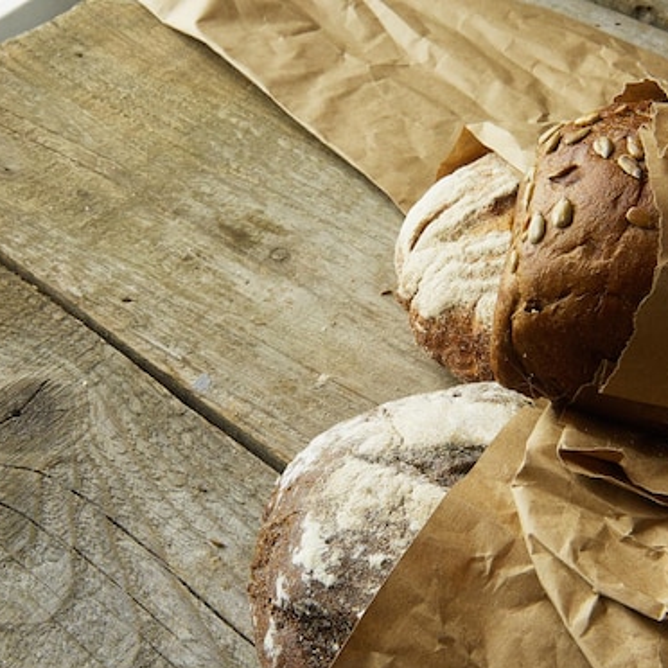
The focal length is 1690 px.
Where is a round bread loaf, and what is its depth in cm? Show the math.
Position in the image: (358, 523)
Edge pixels: (261, 663), (469, 383)
Size in pixels = √((469 - 261)² + (663 - 383)²) = 349 px
Actual size ≈ 12.5 cm
Distance = focal length · actual size / size in pixels = 1690 · 12.5 / 349 = 60.5 cm
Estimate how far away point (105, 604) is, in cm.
64.7
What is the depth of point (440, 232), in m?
0.71
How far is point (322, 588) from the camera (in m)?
0.58
